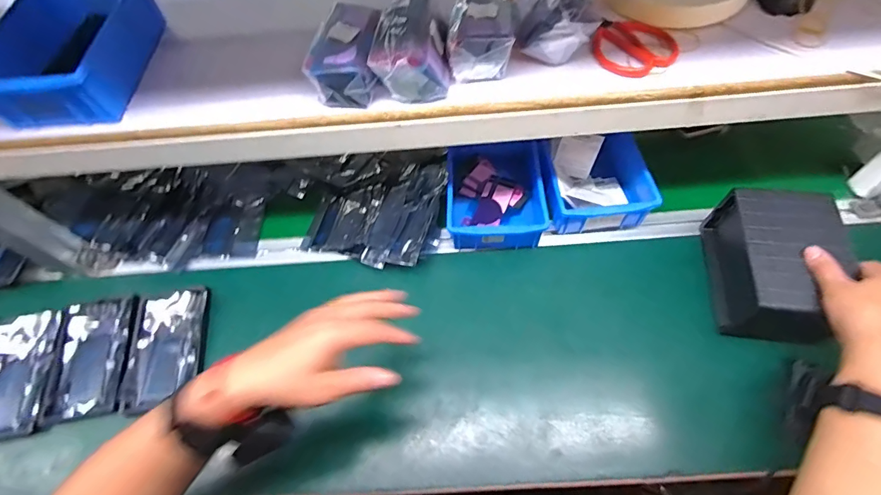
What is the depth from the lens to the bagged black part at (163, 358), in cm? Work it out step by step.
Opposite edges: (177, 289), (149, 409)
Real size across the line of sight ≈ 16.2 cm
Apparent size = √((177 - 149)² + (409 - 289)²) = 123 px
Focal length ≈ 430 px
Distance = focal length × real size / apparent size = 430 × 16.2 / 123 = 56.6 cm
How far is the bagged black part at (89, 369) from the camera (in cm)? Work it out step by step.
Opposite edges: (132, 296), (44, 426)
Real size across the line of sight ≈ 20.6 cm
Apparent size = √((132 - 44)² + (426 - 296)²) = 157 px
Distance = focal length × real size / apparent size = 430 × 20.6 / 157 = 56.4 cm
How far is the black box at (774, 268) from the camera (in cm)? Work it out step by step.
Opposite edges: (704, 261), (858, 261)
Real size across the line of sight ≈ 18.6 cm
Apparent size = 858 - 704 = 154 px
Distance = focal length × real size / apparent size = 430 × 18.6 / 154 = 51.9 cm
